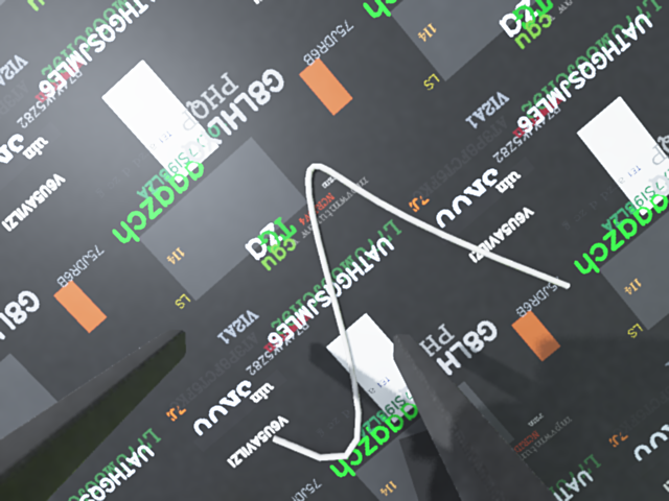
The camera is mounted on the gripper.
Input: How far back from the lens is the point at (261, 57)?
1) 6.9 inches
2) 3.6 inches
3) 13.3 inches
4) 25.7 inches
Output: 1)
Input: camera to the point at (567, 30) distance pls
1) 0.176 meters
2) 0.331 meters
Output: 1)
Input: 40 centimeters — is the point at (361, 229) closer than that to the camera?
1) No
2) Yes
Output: 2)
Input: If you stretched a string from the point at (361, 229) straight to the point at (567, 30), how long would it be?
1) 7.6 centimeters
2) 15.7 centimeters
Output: 2)
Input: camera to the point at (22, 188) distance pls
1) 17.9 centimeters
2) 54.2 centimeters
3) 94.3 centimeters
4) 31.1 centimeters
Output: 1)
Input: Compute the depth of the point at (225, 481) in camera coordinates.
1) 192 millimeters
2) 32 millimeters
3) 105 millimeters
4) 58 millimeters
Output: 1)
